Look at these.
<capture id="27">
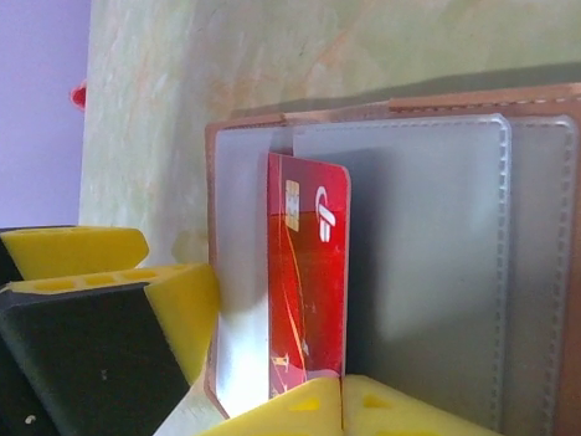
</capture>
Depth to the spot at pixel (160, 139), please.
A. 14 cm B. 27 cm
B. 27 cm

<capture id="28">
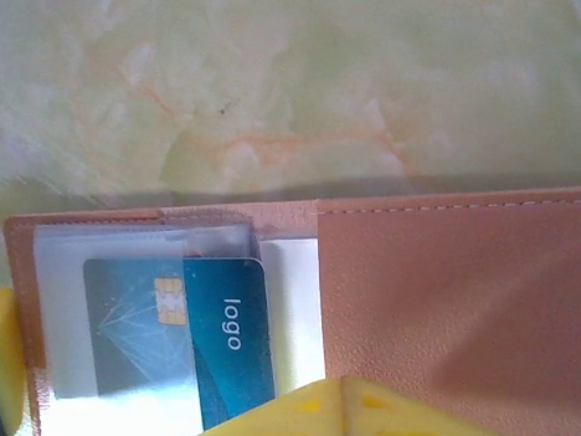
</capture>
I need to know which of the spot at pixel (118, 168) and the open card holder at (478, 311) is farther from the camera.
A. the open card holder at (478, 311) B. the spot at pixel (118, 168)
B. the spot at pixel (118, 168)

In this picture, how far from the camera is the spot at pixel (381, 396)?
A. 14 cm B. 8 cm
B. 8 cm

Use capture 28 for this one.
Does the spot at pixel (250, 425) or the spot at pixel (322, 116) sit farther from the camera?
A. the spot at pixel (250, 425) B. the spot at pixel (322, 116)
B. the spot at pixel (322, 116)

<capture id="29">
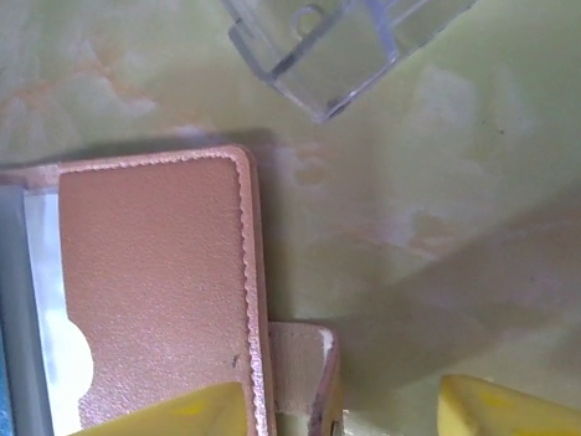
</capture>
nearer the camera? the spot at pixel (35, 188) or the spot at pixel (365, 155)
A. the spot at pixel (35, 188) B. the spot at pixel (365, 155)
B. the spot at pixel (365, 155)

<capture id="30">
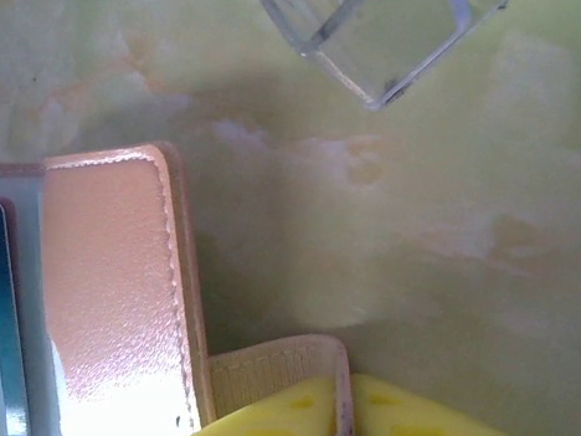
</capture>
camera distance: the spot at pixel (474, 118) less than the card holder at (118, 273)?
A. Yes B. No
A. Yes

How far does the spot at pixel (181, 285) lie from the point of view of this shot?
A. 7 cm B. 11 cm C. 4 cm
B. 11 cm

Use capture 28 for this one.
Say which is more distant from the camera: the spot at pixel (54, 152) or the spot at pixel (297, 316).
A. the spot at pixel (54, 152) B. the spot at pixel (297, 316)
A. the spot at pixel (54, 152)

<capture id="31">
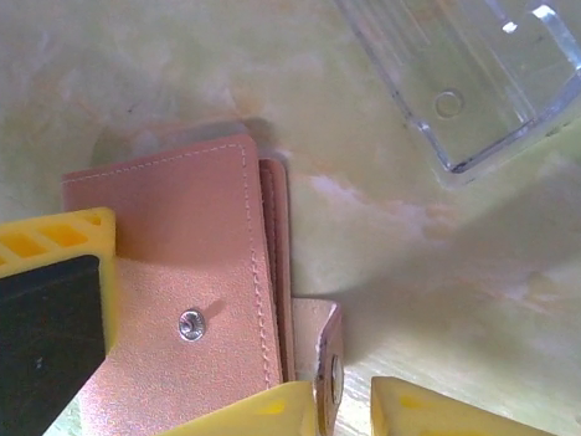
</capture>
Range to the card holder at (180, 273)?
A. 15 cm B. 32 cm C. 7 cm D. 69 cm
A. 15 cm

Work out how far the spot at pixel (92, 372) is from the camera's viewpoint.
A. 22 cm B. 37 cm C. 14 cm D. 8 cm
C. 14 cm

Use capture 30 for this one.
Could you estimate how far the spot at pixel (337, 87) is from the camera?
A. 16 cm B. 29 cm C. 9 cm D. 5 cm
C. 9 cm

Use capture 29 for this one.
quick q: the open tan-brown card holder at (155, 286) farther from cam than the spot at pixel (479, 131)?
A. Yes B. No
A. Yes

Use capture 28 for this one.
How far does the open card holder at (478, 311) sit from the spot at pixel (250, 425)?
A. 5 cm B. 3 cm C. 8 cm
A. 5 cm

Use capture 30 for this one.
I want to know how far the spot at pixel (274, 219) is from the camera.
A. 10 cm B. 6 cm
A. 10 cm

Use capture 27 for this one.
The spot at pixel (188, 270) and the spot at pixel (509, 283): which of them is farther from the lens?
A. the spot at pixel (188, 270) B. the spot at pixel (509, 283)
A. the spot at pixel (188, 270)

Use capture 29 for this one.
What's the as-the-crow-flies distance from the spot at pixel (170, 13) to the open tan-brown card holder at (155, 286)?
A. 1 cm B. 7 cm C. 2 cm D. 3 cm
B. 7 cm

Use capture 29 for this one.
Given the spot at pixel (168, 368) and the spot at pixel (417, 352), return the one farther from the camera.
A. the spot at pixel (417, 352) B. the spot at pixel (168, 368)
B. the spot at pixel (168, 368)

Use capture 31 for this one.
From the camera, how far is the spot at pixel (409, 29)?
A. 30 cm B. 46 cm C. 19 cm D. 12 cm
D. 12 cm

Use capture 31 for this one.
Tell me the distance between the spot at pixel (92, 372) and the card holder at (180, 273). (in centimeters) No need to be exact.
4 cm.

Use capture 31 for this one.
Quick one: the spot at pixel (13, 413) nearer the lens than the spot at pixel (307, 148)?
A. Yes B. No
A. Yes

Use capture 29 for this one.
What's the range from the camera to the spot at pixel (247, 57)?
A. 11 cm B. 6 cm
A. 11 cm

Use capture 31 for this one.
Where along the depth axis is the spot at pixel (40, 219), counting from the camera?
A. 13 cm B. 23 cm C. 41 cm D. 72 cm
A. 13 cm

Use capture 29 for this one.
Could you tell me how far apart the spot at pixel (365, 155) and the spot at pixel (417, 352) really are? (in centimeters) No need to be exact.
4 cm.

